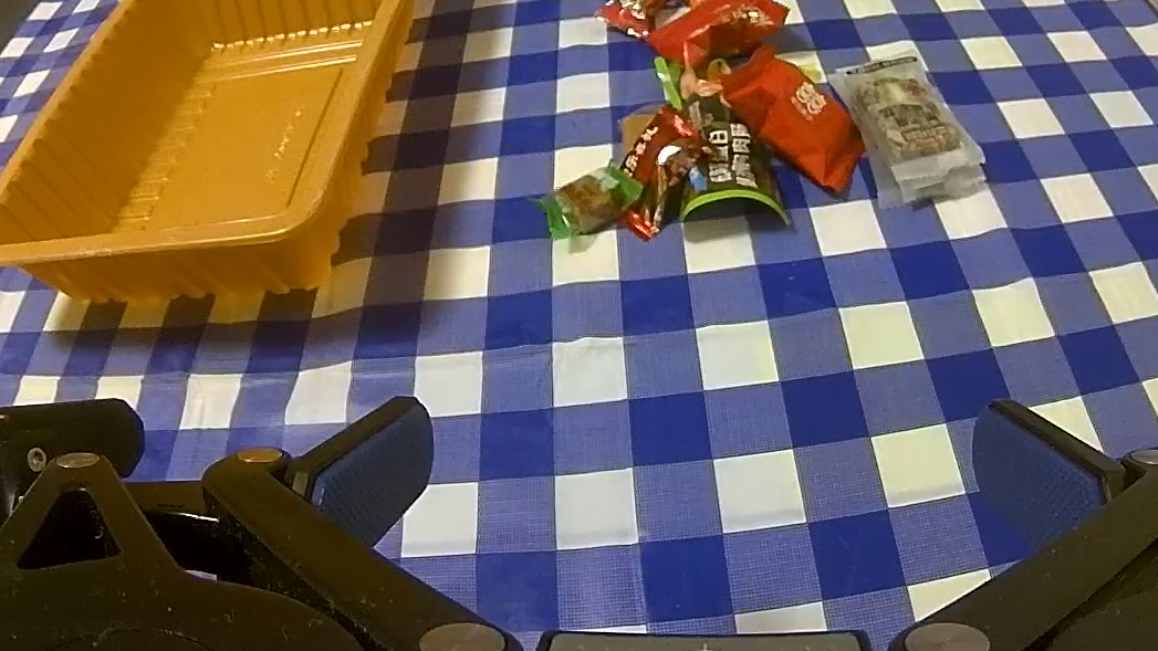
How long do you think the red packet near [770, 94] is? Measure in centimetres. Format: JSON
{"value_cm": 6.9}
